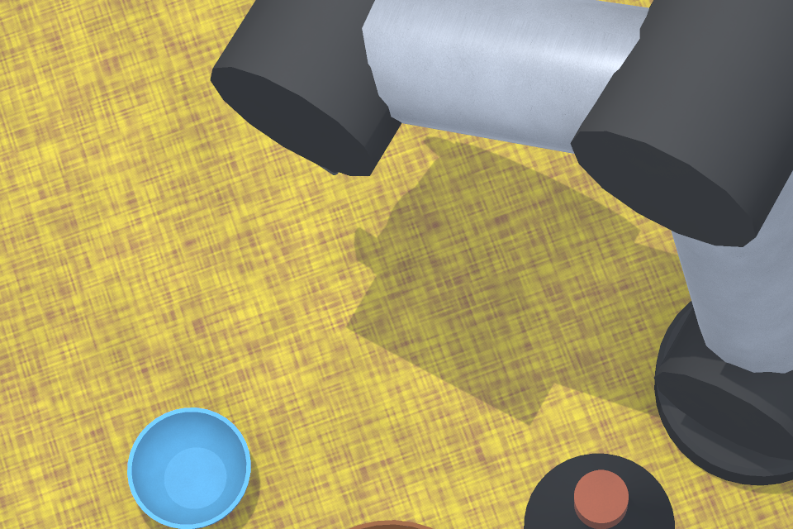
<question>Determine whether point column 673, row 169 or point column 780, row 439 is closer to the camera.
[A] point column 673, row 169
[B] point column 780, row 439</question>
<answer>A</answer>
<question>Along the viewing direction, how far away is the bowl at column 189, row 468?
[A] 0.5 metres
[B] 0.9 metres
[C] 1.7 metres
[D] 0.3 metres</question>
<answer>C</answer>
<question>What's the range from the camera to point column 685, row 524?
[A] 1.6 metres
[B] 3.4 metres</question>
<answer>A</answer>
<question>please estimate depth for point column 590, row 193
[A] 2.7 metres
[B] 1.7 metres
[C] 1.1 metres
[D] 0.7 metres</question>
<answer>B</answer>
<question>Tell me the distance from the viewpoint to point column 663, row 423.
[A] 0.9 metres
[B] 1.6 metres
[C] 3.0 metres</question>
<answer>B</answer>
